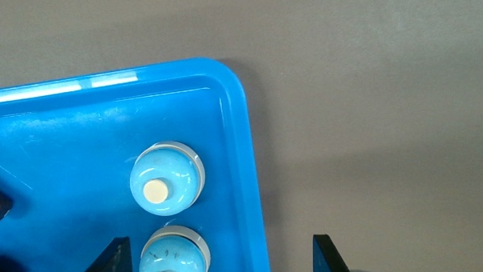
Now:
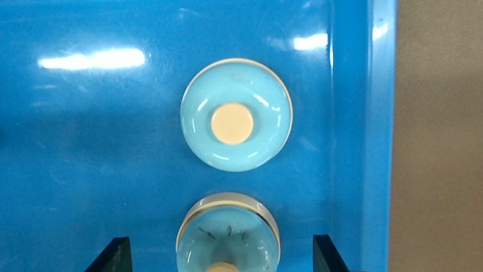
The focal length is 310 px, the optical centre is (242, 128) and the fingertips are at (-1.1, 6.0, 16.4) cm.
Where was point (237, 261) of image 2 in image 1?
[172, 271]
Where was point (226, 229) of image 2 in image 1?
[164, 252]
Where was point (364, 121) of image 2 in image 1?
[239, 181]
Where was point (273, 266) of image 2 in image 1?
out of view
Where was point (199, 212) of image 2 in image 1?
[152, 241]
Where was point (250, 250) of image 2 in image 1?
[180, 264]
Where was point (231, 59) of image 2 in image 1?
[158, 145]
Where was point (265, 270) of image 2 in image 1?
out of view
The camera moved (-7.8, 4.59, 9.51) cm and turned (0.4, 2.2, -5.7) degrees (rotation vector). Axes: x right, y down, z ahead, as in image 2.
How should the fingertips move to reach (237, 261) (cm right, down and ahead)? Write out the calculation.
Same point in image 1: (172, 271)
Lens distortion: small
With the camera's turn undone = (172, 271) rotated by (-0.4, -2.2, 5.7) degrees = (145, 267)
Parallax in x = 145 - 237 = -92 px
Pixels from centre = 145 - 242 = -97 px
Depth = (focal length · move right - pixels from centre · move ahead) / parallax = (310 · (-7.8) - (-97) · 9.51) / (-92) = (-2418 - (-922.47)) / (-92) = -1495.53 / (-92) = 16.3 cm
Right of the camera = (x - centre x) · depth / focal length = (237 - 242) · 16.3 / 310 = -0.3 cm
Down from the camera = (y - centre y) · depth / focal length = (261 - 128) · 16.3 / 310 = 7.0 cm
From the fingertips = (right, down, depth) - fingertips = (-0.3, 7.0, 16.3) - (-1.1, 6.0, 16.4) = (0.8, 1.0, -0.1) cm
Between the fingers? maybe
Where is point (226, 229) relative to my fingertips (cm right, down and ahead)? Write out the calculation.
Same point in image 1: (164, 252)
Lens distortion: small
With the camera's turn undone = (164, 252) rotated by (-0.4, -2.2, 5.7) degrees = (139, 247)
Parallax in x = 139 - 226 = -87 px
Pixels from centre = 139 - 242 = -103 px
Depth = (focal length · move right - pixels from centre · move ahead) / parallax = (310 · (-7.8) - (-103) · 9.51) / (-87) = (-2418 - (-979.53)) / (-87) = -1438.47 / (-87) = 16.5 cm
Right of the camera = (x - centre x) · depth / focal length = (226 - 242) · 16.5 / 310 = -0.9 cm
Down from the camera = (y - centre y) · depth / focal length = (229 - 128) · 16.5 / 310 = 5.4 cm
From the fingertips = (right, down, depth) - fingertips = (-0.9, 5.4, 16.5) - (-1.1, 6.0, 16.4) = (0.2, -0.6, 0.1) cm
Between the fingers? yes
